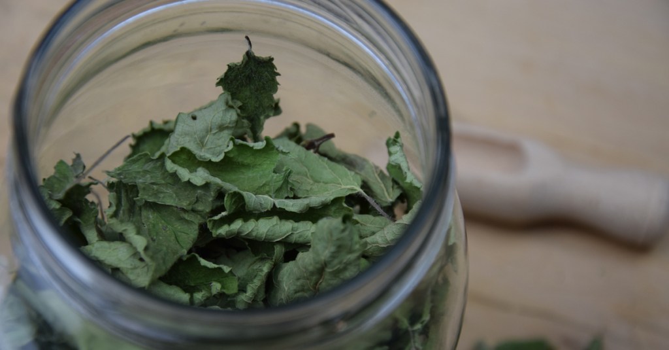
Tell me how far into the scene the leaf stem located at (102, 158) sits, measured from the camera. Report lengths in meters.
Around 0.241 m
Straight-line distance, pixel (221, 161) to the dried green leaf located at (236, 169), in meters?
Around 0.003 m
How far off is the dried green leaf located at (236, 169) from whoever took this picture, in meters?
Around 0.227 m
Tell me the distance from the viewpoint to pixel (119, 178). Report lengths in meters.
Around 0.221 m
